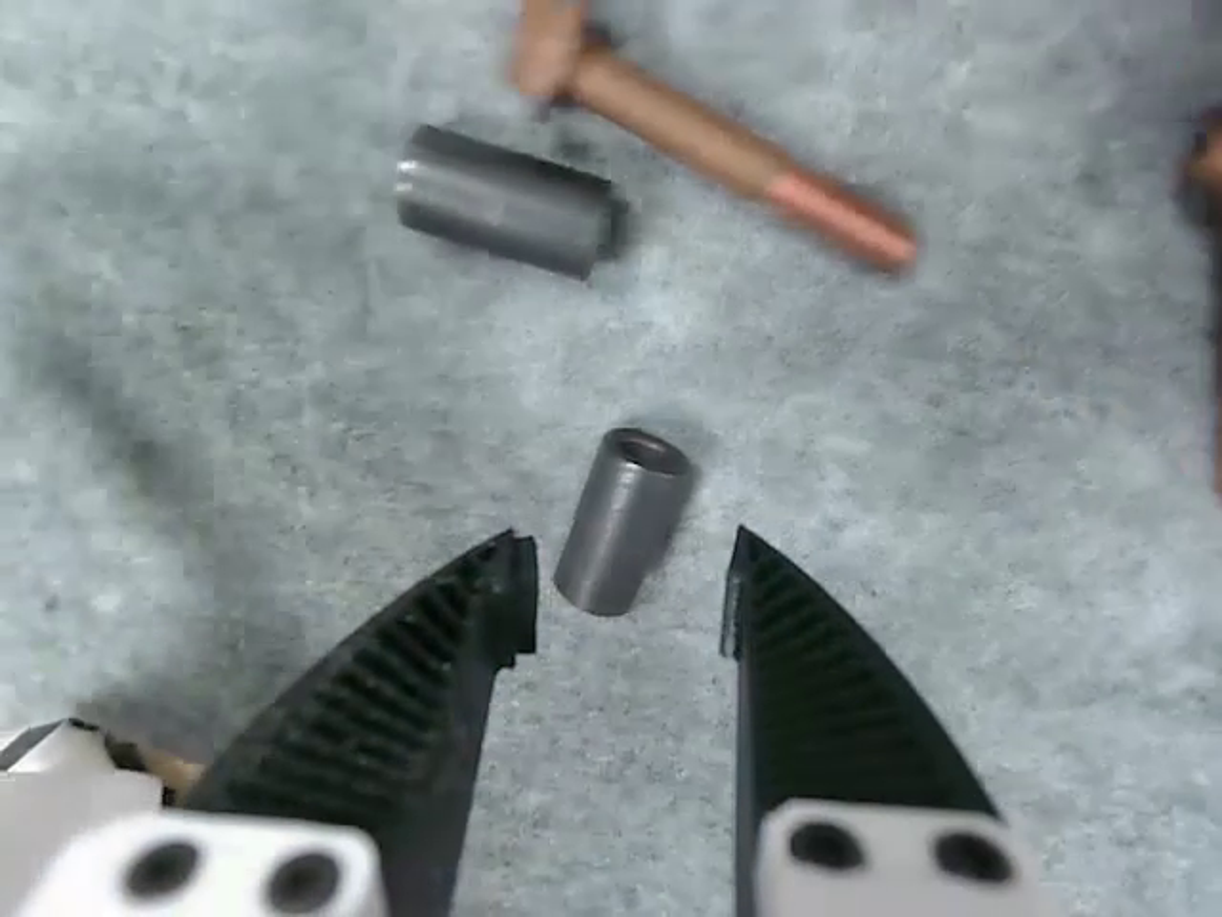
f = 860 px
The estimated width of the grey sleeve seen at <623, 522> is 2.0cm.
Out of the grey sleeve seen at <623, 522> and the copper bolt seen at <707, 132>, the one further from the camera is the grey sleeve.
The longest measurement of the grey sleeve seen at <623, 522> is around 3.7cm.
